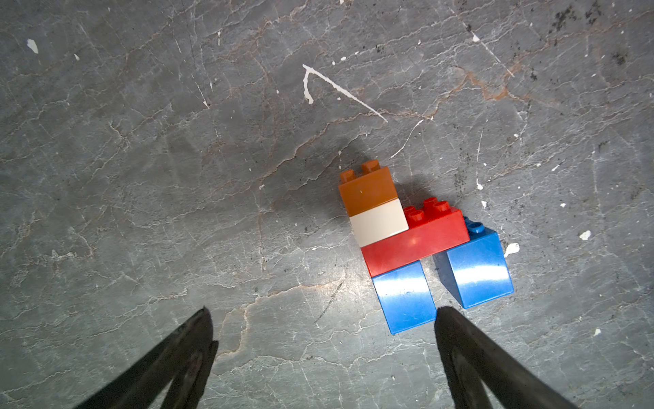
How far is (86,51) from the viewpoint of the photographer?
0.16m

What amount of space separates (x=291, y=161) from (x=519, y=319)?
203 mm

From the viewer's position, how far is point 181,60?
16.2cm

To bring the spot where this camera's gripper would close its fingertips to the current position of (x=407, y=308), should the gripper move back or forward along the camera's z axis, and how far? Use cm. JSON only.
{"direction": "forward", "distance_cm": 4.7}

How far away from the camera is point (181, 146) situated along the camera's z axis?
16.9 centimetres

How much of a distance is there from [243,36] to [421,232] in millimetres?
169

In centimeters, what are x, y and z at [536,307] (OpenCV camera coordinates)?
(15.6, 7.7, 17.0)

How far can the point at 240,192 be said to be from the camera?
0.560ft

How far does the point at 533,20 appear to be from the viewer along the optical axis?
14.9 centimetres

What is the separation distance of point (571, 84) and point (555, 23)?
1.50 inches

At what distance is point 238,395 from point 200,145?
0.19 m

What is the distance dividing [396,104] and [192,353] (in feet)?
0.55

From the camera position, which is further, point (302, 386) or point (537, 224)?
point (302, 386)

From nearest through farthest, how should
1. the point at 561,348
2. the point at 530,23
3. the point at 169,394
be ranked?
the point at 169,394
the point at 530,23
the point at 561,348

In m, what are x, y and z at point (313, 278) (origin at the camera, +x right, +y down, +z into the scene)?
(-0.010, 0.058, 0.176)

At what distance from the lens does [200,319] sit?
88mm

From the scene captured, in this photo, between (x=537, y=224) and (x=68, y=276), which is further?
(x=68, y=276)

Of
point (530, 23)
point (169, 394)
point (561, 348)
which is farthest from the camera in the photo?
point (561, 348)

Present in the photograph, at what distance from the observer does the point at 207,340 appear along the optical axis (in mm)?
93

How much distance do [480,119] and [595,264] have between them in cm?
13.0

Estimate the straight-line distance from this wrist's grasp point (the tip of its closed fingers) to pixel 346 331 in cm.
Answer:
9.8

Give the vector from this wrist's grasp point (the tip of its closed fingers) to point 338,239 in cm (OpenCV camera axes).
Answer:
(0.9, -2.1, 7.6)

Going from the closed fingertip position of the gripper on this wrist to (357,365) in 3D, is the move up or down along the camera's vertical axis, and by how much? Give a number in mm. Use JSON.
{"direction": "down", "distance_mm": 75}

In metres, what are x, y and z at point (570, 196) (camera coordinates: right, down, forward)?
(0.170, 0.000, 0.160)

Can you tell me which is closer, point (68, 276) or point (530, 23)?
point (530, 23)

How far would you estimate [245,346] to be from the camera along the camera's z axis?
7.29 inches

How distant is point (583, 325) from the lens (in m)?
0.17
